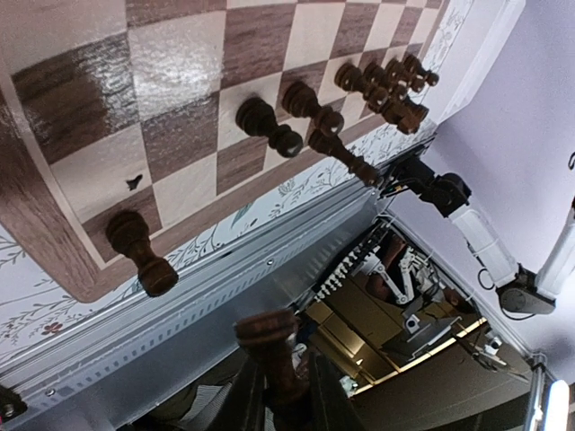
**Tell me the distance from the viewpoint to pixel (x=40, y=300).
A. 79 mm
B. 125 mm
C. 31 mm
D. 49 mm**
B

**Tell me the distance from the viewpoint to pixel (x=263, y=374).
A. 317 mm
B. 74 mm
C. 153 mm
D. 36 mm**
B

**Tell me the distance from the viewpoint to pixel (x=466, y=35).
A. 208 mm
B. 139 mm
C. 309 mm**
C

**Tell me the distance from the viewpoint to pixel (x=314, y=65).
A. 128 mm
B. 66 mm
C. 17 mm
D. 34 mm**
A

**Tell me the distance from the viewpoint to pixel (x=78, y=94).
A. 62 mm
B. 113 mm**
A

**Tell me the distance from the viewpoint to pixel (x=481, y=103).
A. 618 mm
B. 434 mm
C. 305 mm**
A

